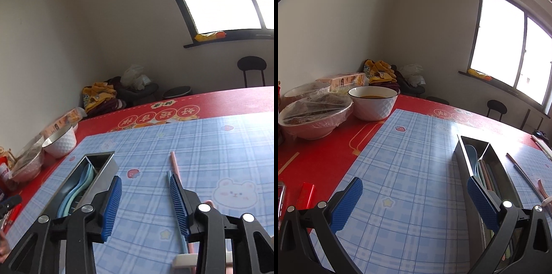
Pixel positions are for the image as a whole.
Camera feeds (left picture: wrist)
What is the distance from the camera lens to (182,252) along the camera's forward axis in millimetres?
128

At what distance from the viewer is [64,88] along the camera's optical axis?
958 mm

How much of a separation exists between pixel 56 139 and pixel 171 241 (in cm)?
58.9

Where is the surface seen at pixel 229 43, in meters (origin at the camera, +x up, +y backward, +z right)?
(0.735, -0.819, 0.694)

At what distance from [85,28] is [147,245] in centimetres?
162.4

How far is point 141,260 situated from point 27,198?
0.426m

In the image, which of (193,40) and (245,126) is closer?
(245,126)

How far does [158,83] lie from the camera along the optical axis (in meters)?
1.255

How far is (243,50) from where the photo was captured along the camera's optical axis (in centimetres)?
79.6

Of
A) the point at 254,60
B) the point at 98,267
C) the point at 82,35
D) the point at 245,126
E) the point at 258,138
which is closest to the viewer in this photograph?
the point at 98,267

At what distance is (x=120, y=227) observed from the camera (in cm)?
19.1

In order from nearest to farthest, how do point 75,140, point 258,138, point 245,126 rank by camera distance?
1. point 258,138
2. point 245,126
3. point 75,140

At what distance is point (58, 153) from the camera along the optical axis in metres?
0.490

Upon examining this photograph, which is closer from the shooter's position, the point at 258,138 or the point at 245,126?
the point at 258,138

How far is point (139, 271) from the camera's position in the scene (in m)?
0.123

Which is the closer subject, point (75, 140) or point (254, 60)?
point (75, 140)

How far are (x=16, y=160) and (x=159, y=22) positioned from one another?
1352 mm

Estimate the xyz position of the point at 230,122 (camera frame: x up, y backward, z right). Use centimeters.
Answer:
(3.6, -30.0, 21.5)

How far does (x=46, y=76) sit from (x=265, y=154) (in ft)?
3.739

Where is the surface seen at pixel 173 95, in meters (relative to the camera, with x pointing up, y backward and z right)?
(0.317, -1.072, 0.271)

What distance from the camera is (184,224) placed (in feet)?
0.215

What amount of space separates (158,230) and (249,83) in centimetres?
124.3

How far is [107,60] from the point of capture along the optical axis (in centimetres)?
131.1
